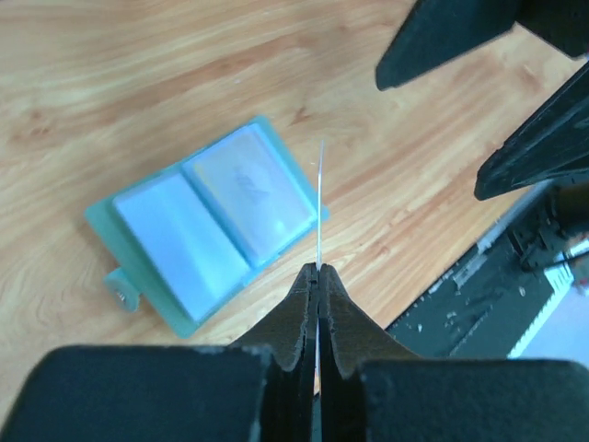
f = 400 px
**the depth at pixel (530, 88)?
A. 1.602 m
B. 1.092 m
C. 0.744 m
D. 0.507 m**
D

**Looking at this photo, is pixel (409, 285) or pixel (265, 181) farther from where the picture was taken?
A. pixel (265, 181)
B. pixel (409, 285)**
B

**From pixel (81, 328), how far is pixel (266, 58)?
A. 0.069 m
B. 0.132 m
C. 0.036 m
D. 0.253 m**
D

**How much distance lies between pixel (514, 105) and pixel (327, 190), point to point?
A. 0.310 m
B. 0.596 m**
A

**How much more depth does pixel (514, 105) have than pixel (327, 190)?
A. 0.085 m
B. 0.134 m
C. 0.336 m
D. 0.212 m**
B

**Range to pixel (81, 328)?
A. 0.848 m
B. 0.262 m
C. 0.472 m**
B

